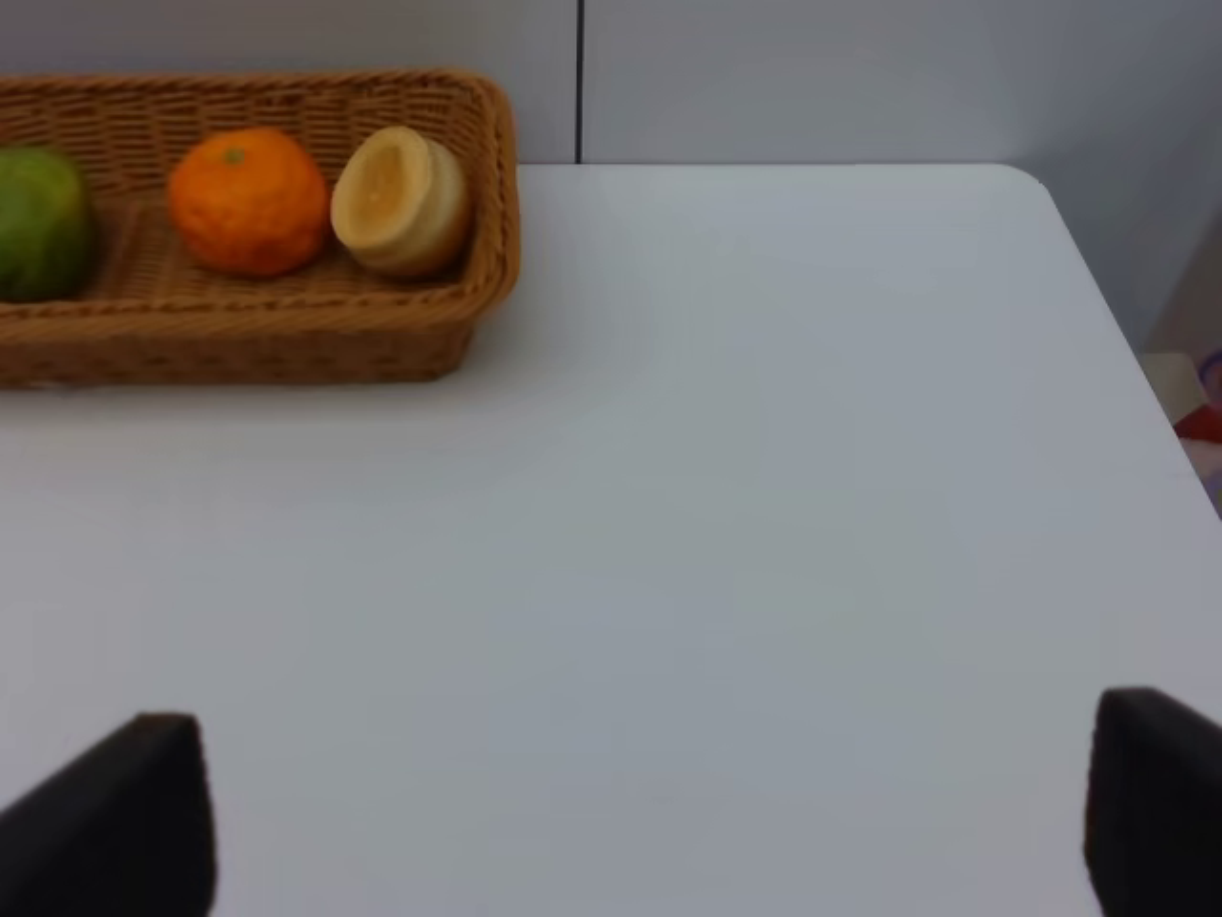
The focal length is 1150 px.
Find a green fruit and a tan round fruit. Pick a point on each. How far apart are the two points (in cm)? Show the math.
Green fruit: at (39, 222), depth ≈ 52.7 cm
Tan round fruit: at (401, 197), depth ≈ 54.8 cm
Difference across the image ≈ 16.1 cm
Depth difference = 54.8 − 52.7 = 2.1 cm
Straight-line distance = √(difference across the image² + depth difference²) = √(16.1² + 2.1²) = 16.2 cm
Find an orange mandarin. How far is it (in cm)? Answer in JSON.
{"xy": [251, 197], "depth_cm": 54.7}
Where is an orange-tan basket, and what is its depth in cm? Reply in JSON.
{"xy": [251, 341], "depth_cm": 51.1}
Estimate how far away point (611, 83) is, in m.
0.65
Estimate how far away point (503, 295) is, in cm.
50.1
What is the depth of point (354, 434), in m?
0.53
